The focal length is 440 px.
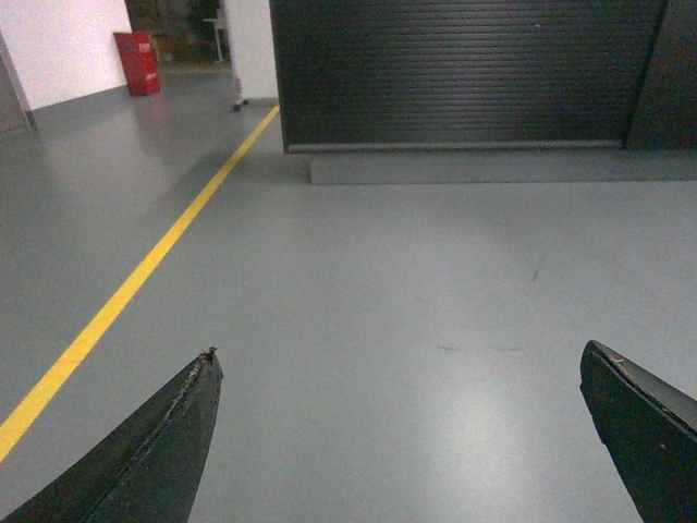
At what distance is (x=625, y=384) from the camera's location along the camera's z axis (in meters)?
0.082

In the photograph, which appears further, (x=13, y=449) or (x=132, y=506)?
(x=13, y=449)

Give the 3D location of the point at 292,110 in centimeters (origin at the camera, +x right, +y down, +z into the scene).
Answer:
(-25.1, -61.2, 167.0)

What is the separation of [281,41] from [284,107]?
0.723 feet

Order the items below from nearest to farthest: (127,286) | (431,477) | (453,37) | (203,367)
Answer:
(203,367), (431,477), (127,286), (453,37)

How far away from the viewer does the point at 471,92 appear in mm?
1618

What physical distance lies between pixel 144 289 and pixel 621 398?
1.234 m

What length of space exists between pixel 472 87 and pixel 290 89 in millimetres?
673

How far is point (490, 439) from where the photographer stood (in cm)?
74.9

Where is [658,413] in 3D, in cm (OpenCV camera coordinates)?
(5.2, 2.5, 7.5)

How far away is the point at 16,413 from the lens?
81.9 centimetres

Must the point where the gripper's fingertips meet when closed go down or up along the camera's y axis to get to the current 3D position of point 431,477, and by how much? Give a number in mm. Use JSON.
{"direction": "down", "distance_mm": 305}

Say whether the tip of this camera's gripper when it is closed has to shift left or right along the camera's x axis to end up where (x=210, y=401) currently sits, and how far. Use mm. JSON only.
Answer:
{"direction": "left", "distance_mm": 40}

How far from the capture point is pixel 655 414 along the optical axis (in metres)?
0.076

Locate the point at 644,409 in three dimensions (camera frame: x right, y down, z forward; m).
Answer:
(0.051, 0.025, 0.078)

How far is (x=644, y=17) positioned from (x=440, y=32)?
68.5 cm

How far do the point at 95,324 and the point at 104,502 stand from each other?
1134mm

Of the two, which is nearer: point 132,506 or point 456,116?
point 132,506

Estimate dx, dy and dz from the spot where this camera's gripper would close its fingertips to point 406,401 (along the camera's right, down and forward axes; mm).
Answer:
(82, 222, 718)

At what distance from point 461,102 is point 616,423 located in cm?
171.8

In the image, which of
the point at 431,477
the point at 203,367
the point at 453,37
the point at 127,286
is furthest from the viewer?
the point at 453,37

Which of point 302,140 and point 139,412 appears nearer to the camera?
point 139,412

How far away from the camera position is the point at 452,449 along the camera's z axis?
733 millimetres

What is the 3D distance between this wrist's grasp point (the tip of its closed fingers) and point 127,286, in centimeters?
126.3

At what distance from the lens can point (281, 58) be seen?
1577 mm

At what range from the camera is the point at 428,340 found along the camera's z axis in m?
0.963

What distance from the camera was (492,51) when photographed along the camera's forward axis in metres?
1.552
